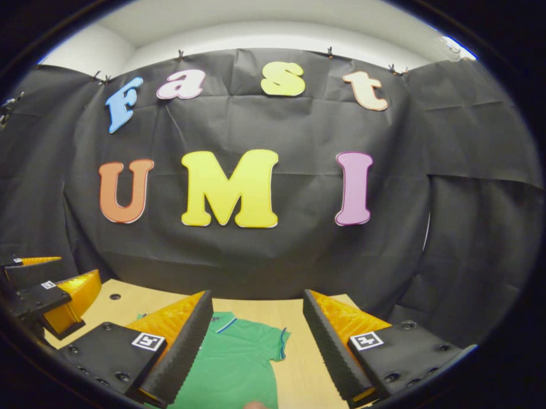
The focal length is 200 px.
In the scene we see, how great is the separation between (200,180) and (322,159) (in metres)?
0.376

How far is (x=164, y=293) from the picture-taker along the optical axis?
57.5 centimetres

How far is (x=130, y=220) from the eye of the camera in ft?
1.787

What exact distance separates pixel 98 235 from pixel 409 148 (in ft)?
4.118

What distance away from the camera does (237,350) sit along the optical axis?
1.011 feet

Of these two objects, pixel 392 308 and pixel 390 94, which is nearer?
pixel 390 94

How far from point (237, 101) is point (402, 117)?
588 millimetres

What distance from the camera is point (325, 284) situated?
607 mm

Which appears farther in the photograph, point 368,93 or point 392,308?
point 392,308

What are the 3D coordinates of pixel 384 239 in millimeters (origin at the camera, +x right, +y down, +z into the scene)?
(407, 137, 599)

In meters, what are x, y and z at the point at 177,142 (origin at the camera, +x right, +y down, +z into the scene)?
(-0.296, -0.228, 0.523)

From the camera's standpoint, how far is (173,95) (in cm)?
49.9

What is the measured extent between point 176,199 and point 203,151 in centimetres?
19.2

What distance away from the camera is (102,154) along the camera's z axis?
0.497 m

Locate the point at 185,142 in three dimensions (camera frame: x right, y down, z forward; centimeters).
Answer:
(-26.9, -22.4, 52.3)

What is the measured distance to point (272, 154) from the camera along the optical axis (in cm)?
54.5

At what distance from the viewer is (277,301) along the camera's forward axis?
1.915 feet

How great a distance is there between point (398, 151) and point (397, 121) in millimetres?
134

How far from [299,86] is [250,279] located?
29.87 inches

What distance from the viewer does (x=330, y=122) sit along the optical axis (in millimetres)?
542
